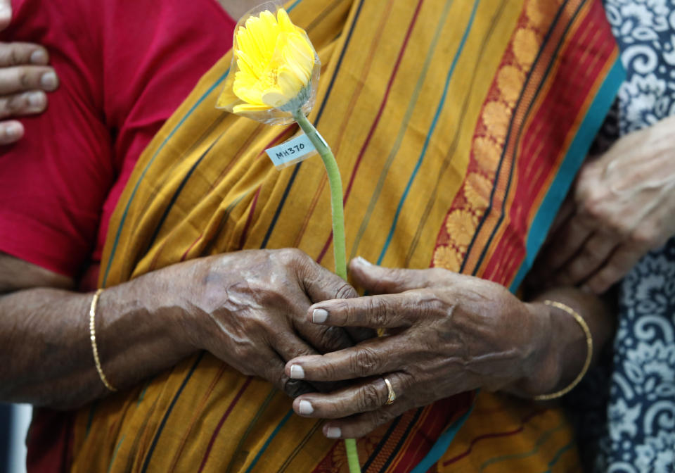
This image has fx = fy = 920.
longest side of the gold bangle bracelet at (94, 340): 6.8cm
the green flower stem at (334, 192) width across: 0.6cm
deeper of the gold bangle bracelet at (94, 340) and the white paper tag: the gold bangle bracelet
